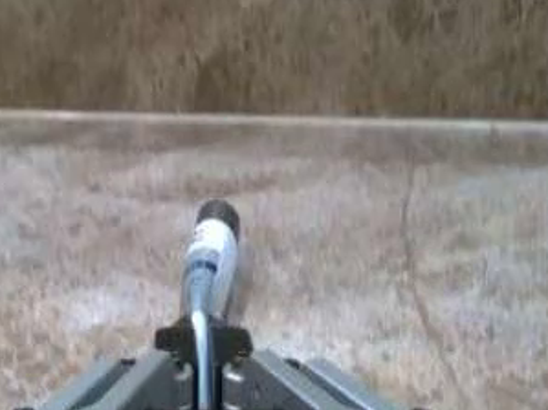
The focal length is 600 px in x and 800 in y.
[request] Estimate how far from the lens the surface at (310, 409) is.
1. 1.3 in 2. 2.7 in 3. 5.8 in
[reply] 3
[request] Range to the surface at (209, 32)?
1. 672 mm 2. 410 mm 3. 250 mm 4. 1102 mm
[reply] 2
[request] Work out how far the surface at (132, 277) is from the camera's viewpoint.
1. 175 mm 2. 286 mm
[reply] 2
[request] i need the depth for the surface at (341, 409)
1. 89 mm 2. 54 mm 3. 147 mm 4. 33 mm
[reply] 3
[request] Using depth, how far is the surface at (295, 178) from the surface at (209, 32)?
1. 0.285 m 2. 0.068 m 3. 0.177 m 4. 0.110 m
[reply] 4
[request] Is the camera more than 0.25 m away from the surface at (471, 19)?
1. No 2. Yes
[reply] 2
